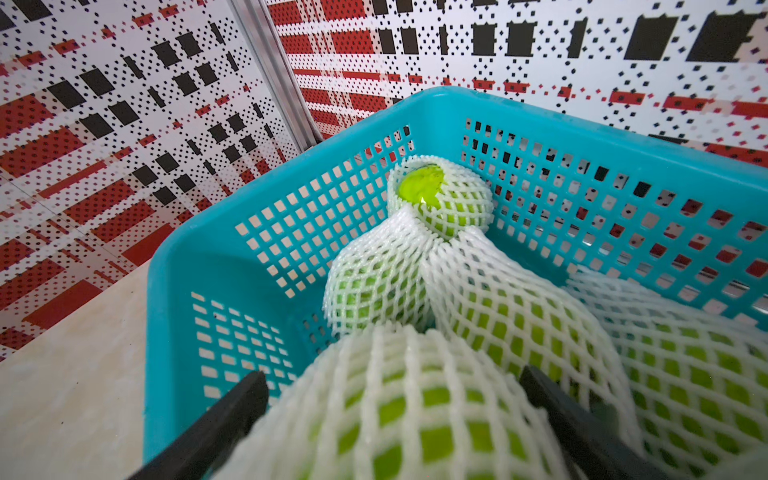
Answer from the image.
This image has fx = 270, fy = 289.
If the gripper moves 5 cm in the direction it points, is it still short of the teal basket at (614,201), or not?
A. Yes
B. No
A.
